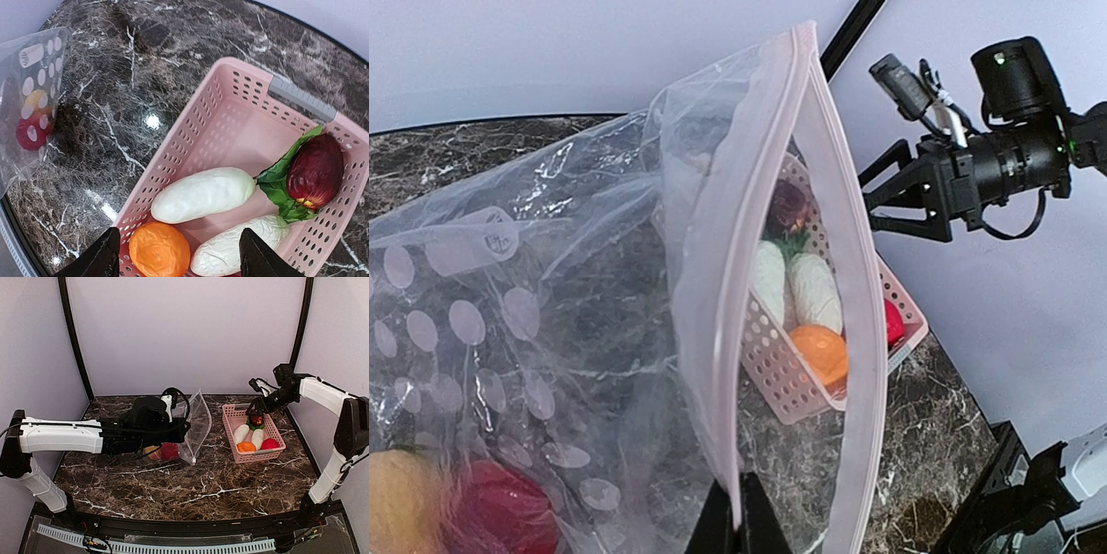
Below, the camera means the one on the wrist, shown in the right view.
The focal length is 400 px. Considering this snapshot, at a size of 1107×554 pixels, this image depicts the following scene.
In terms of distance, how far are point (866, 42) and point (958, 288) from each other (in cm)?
48.3

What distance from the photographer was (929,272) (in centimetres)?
63.2

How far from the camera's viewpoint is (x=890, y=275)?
0.453 meters

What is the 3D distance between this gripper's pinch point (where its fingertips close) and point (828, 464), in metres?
0.312

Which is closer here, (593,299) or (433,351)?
(433,351)

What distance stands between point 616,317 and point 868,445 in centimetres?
24.9

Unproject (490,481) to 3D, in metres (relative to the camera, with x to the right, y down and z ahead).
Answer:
(-0.161, 0.137, 0.210)

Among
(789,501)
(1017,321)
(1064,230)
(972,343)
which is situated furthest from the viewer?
(972,343)

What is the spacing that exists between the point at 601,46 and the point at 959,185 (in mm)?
469

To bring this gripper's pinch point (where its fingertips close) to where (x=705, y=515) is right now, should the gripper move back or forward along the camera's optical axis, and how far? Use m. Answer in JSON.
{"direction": "back", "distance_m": 0.021}

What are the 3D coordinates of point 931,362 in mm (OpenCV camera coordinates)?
(305, 126, 528)

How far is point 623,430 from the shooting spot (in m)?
0.283

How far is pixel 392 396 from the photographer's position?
0.205 metres

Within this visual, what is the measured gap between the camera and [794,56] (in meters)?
0.099

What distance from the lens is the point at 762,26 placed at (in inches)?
21.78

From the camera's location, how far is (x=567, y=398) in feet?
0.922

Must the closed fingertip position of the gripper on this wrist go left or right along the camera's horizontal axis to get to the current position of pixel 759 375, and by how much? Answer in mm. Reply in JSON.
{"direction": "right", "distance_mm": 27}

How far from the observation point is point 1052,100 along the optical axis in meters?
0.222

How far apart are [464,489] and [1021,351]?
73.0 cm

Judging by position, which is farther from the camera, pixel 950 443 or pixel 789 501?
pixel 950 443

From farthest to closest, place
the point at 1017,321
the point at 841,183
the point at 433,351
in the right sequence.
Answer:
the point at 1017,321, the point at 433,351, the point at 841,183

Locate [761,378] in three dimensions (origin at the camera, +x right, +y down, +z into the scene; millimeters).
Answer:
(31, 92, 361)

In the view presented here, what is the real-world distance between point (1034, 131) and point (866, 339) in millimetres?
281

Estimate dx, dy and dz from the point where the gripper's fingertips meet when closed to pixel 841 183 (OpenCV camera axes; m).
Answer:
(0.029, -0.080, 0.012)

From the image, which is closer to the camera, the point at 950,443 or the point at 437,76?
the point at 437,76

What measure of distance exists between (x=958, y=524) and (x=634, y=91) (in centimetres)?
75.0

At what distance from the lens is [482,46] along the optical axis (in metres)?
0.360
